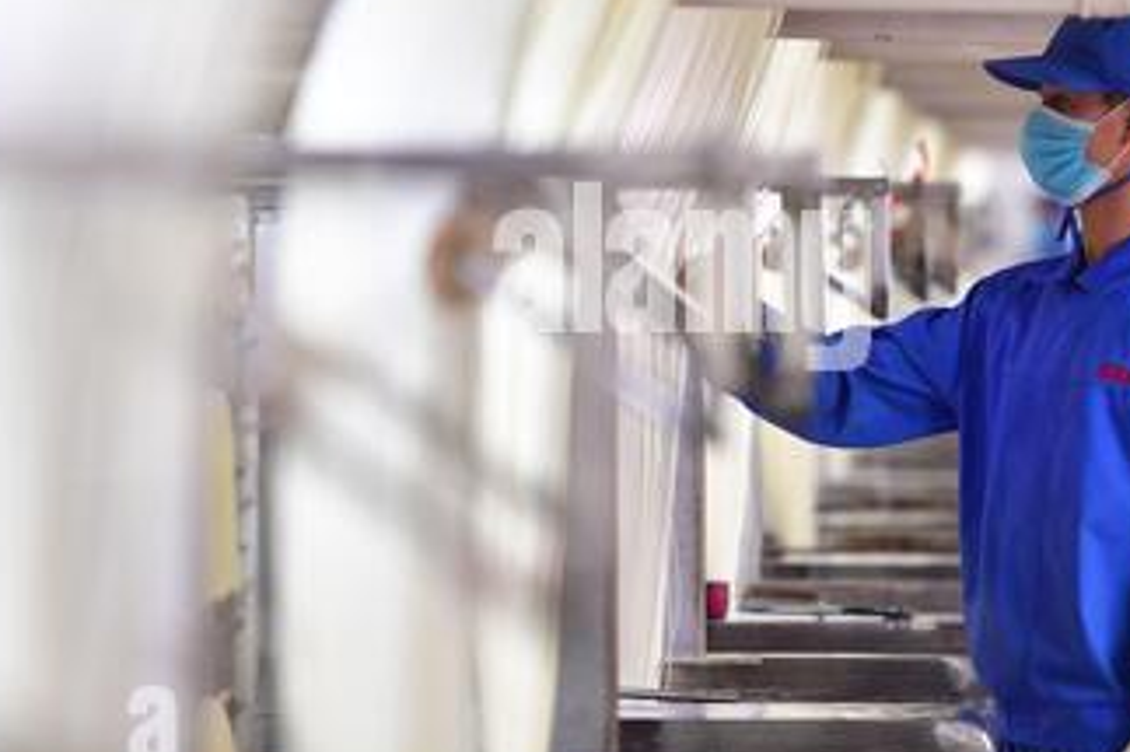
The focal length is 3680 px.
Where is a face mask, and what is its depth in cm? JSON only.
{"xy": [1061, 155], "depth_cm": 424.9}
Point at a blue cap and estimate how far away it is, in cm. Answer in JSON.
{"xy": [1128, 71], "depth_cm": 418.4}
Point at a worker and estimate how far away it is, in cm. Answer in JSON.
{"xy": [1096, 431], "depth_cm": 420.9}
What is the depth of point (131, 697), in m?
3.449
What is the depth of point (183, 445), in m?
3.447
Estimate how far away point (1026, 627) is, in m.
4.285
